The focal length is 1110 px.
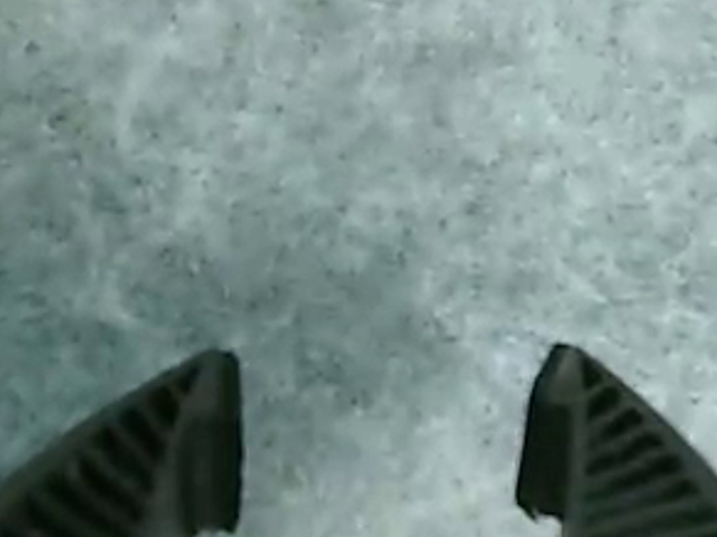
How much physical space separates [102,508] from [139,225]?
5.7 cm

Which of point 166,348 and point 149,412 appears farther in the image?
point 166,348

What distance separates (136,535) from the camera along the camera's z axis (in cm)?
10.0

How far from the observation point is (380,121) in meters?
0.16

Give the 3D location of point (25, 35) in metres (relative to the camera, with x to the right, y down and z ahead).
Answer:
(-0.048, -0.033, 0.156)

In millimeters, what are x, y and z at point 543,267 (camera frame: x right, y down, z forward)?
(26, 0, 159)

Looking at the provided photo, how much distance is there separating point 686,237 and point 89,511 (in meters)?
0.10

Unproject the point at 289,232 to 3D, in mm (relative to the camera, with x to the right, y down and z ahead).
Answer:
(-10, -5, 154)

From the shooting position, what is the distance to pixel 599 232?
0.16m

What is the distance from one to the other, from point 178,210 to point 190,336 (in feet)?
0.06

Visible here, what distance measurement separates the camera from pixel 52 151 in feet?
0.50

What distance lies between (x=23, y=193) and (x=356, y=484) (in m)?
0.06

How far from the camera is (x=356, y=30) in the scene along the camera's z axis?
0.17m

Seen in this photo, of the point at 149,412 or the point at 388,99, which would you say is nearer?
the point at 149,412

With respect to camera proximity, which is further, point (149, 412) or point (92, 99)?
point (92, 99)

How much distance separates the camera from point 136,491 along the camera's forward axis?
10.5 centimetres

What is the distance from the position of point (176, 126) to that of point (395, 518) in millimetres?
61

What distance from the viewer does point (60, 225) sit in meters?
0.15

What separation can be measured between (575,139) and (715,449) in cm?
4.8

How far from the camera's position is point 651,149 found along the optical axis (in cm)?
16.7

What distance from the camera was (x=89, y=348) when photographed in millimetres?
145
